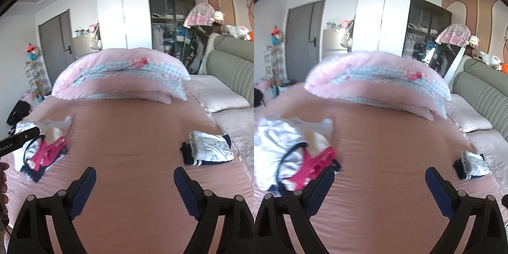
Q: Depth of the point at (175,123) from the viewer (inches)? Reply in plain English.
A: 21.2 inches, roughly.
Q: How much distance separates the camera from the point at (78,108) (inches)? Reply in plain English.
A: The depth is 31.0 inches.
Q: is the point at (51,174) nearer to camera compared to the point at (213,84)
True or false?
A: true
